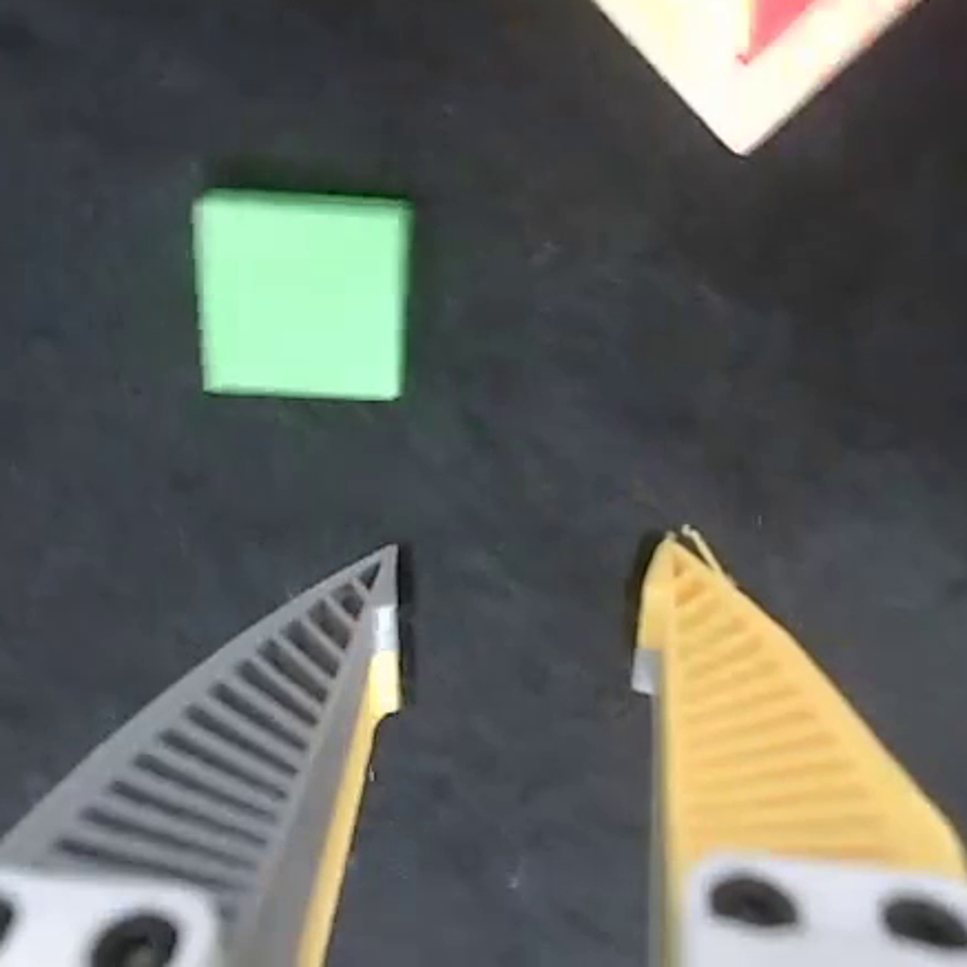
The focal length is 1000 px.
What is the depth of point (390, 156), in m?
0.174
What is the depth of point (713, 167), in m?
0.175
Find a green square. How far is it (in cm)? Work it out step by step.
Position in the image: (304, 297)
Edges: (195, 290), (405, 300)
Apparent size = sqrt((405 - 195)^2 + (300 - 290)^2) = 210 px
Real size: about 3.7 cm
Depth = focal length * real size / apparent size = 1000 * 3.7 / 210 = 17.6 cm
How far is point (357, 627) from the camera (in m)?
0.111
